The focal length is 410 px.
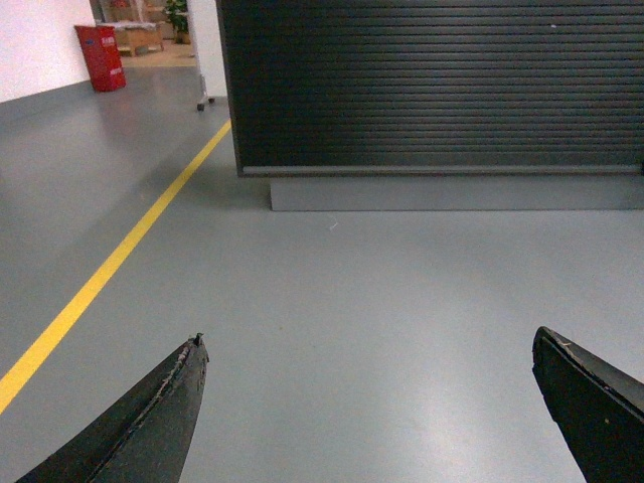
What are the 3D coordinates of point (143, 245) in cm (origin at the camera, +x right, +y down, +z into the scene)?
(-59.1, -1.1, 125.3)

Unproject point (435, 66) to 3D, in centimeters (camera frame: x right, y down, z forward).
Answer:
(30.0, -53.0, 116.8)

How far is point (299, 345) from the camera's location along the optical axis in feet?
2.931

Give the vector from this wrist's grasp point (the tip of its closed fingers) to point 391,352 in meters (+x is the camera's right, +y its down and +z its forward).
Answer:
(0.121, 0.205, 0.777)

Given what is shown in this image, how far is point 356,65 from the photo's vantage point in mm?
1166

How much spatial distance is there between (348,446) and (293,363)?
21.6 cm

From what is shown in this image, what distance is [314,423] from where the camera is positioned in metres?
0.728

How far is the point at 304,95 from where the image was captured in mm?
1207

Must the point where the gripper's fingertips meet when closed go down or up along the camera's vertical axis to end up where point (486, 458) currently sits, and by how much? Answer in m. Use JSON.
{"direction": "down", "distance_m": 0.332}

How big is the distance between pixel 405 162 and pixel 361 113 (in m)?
0.213

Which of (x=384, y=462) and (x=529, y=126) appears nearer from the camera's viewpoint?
(x=384, y=462)

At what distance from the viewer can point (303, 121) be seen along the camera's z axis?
4.089ft

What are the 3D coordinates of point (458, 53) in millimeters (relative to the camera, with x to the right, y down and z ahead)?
(362, -561, 1150)

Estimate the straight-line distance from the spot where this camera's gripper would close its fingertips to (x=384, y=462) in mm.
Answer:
661

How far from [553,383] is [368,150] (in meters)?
1.248

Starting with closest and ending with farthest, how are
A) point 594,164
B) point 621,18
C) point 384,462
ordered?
point 384,462 < point 621,18 < point 594,164

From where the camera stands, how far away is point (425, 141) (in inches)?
50.13

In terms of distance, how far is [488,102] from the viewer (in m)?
1.216

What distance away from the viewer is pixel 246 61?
116.7 centimetres

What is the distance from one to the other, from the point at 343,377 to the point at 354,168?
0.727m

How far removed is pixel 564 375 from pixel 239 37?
1262 mm

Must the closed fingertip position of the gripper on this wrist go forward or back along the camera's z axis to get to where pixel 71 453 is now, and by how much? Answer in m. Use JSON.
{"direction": "back", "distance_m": 0.034}

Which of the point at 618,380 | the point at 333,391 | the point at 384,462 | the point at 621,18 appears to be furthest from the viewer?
the point at 621,18

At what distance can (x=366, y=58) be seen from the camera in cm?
115.7

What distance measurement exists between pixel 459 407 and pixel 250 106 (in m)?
1.004

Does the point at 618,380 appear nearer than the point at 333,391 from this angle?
Yes

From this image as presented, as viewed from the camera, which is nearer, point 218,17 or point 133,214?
point 218,17
